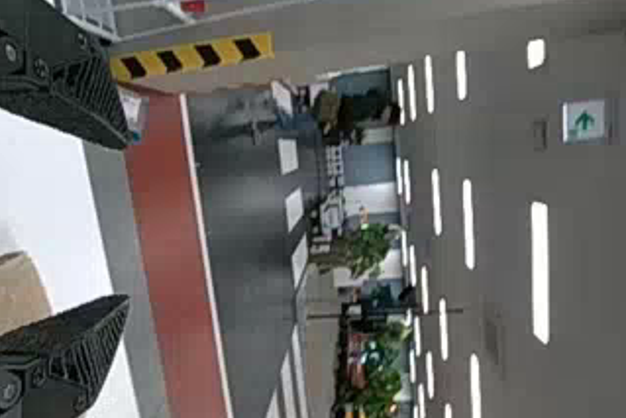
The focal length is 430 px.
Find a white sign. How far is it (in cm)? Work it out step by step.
Position in the image: (583, 112)
Opposite edges: (585, 101), (585, 140)
Size in the image = 140 - 101 = 39 px
True size ≈ 23.6 cm
Distance = focal length * true size / size in the image = 430 * 23.6 / 39 = 260.2 cm
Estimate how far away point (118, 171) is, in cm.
206.7
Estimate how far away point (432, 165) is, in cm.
861.0
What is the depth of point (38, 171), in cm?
43.1
